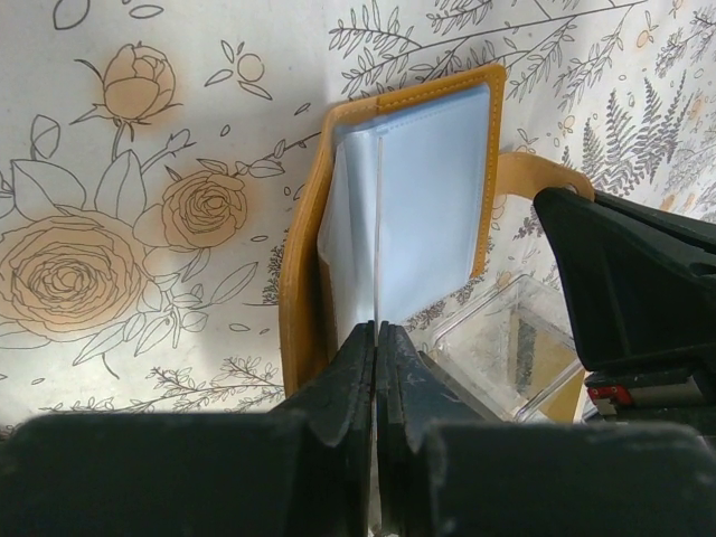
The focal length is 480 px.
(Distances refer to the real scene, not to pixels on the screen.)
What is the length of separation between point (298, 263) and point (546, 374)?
0.475ft

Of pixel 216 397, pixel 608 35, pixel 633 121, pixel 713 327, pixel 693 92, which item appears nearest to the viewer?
pixel 713 327

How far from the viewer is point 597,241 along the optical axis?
0.580 feet

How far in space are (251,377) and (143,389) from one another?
42mm

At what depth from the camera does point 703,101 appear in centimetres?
30.3

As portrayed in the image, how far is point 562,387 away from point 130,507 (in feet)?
0.74

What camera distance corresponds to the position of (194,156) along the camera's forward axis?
139mm

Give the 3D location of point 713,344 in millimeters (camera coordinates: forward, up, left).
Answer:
(146, -24, -114)

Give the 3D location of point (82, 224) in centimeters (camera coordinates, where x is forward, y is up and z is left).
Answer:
(13.3, 1.2, 7.4)

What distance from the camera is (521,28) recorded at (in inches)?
7.20

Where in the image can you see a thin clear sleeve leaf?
(376, 224)

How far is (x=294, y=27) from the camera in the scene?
13.6cm

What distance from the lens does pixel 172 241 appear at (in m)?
0.15

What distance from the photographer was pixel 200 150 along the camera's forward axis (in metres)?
0.14

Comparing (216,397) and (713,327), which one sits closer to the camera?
(713,327)

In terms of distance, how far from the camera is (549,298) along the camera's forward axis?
11.12 inches

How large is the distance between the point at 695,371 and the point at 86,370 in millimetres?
197

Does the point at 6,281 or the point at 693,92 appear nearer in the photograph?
the point at 6,281
